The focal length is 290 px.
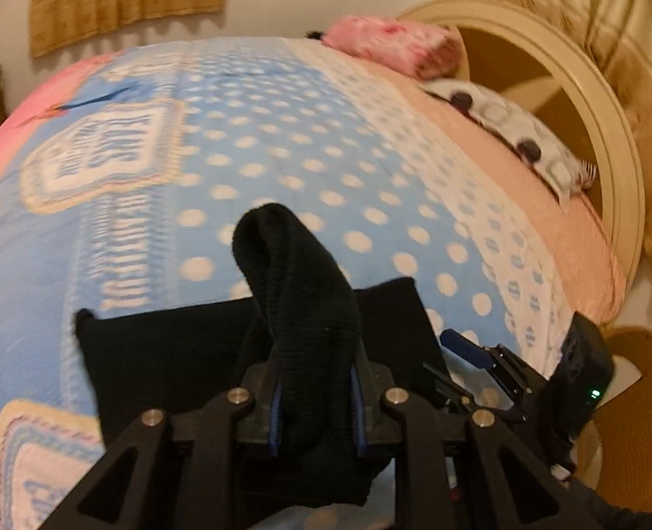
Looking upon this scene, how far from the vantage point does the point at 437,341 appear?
0.258 metres

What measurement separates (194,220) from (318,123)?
31.0 cm

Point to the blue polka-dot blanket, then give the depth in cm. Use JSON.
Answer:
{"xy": [280, 159], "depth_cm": 38.9}

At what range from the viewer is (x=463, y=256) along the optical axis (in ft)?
1.158

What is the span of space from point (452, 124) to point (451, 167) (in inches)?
10.84

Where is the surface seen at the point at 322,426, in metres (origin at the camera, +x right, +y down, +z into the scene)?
(-0.001, 0.052, 0.083)

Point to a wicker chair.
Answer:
(646, 417)

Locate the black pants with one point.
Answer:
[177, 351]

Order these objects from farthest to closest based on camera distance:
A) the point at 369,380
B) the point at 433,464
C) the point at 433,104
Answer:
the point at 433,104 → the point at 369,380 → the point at 433,464

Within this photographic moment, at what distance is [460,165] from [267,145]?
0.389 m

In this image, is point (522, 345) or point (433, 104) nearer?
point (522, 345)

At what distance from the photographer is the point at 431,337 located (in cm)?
25.7

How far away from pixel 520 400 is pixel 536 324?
0.223 meters

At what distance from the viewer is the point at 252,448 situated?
61mm

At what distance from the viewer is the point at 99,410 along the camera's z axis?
0.156m

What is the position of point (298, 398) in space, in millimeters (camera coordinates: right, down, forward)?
(-8, 42, 83)

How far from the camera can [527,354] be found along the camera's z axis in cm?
30.5

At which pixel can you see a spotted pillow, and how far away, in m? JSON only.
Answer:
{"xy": [514, 131], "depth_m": 0.639}

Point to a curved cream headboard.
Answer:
(585, 103)

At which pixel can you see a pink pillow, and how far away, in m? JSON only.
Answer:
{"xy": [397, 44], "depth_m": 0.873}

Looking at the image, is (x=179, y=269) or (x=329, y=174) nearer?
(x=179, y=269)

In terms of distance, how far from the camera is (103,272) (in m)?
0.231

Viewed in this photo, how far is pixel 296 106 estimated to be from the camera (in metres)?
0.510
